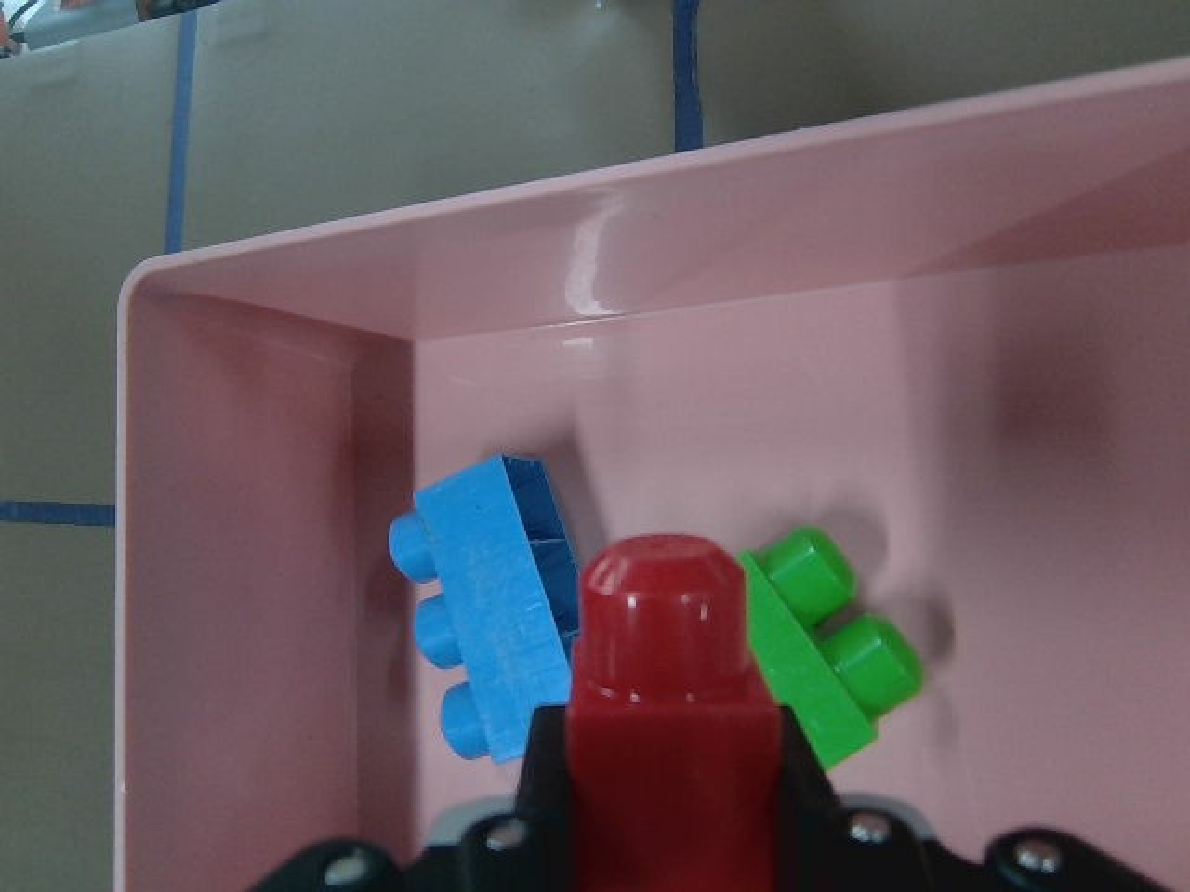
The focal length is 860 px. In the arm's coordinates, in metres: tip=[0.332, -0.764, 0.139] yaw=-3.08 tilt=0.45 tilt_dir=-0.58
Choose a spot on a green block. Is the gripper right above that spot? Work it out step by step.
Green block: at (848, 677)
Going straight down, the gripper lands at: (662, 757)
Error right in the image: about 0.023 m
Error up in the image: about 0.004 m
Image right, in the arm's axes = (cos(yaw), sin(yaw)) = (cos(-3.08), sin(-3.08)) = (-0.998, -0.062)
Image up, in the arm's axes = (-sin(yaw), cos(yaw)) = (0.062, -0.998)
Move = error right * image right + error up * image up = 0.023 * (-0.998, -0.062) + 0.004 * (0.062, -0.998) = (-0.023, -0.005) m
New position = tip + move = (0.332, -0.764) + (-0.023, -0.005) = (0.309, -0.769) m
Length of the move = sqrt((-0.023)^2 + (-0.005)^2) = 0.024 m
Lined up (within 0.02 m)? 0.024 >= 0.02, so no
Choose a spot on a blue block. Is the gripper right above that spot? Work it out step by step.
Blue block: at (480, 530)
Going straight down, the gripper lands at: (662, 757)
Error right in the image: about -0.090 m
Error up in the image: about 0.050 m
Image right, in the arm's axes = (cos(yaw), sin(yaw)) = (cos(-3.08), sin(-3.08)) = (-0.998, -0.062)
Image up, in the arm's axes = (-sin(yaw), cos(yaw)) = (0.062, -0.998)
Move = error right * image right + error up * image up = -0.090 * (-0.998, -0.062) + 0.050 * (0.062, -0.998) = (0.093, -0.044) m
New position = tip + move = (0.332, -0.764) + (0.093, -0.044) = (0.425, -0.808) m
Length of the move = sqrt(0.093^2 + (-0.044)^2) = 0.103 m
Lined up (within 0.02 m)? 0.103 >= 0.02, so no
